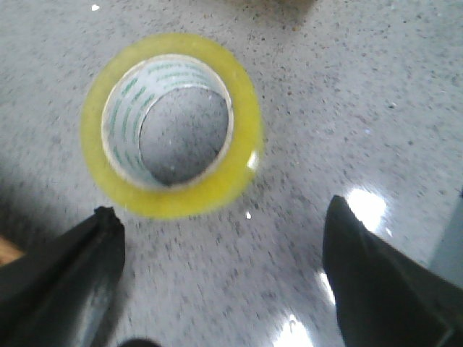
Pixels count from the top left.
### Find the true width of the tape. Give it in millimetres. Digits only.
111

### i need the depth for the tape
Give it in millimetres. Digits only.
227

